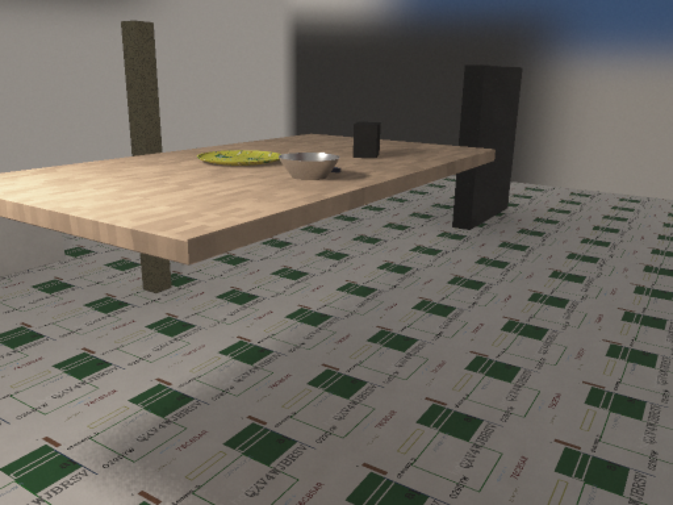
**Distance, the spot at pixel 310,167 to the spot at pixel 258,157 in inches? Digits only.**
11.7

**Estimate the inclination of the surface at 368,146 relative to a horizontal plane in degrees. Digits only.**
89

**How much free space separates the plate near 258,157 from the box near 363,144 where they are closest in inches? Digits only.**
6.4

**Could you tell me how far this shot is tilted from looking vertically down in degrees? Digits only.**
73

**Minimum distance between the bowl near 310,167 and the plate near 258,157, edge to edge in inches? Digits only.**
3.4

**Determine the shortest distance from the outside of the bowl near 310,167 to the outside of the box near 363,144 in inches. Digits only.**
8.7

